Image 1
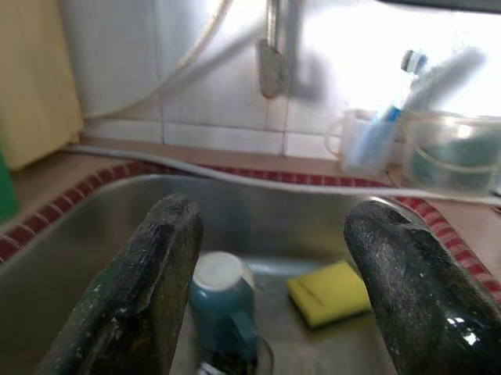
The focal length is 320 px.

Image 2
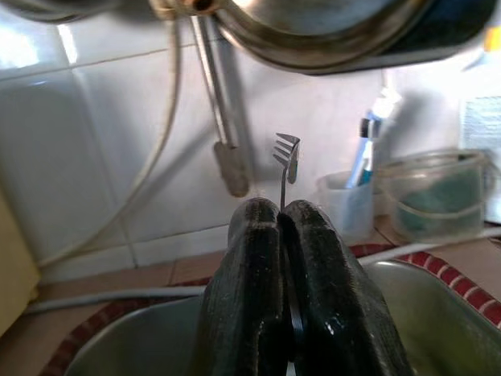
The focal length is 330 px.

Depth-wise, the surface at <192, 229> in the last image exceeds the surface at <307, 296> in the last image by 396mm.
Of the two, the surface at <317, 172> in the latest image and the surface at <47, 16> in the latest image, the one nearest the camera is the surface at <47, 16> in the latest image.
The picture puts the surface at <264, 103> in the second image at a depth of 416mm.
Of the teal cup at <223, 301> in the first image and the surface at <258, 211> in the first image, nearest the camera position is the teal cup at <223, 301> in the first image.
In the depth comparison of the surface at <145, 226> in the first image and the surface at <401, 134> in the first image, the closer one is the surface at <145, 226> in the first image.
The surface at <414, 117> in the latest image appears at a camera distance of 438mm.
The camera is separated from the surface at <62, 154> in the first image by 440mm.
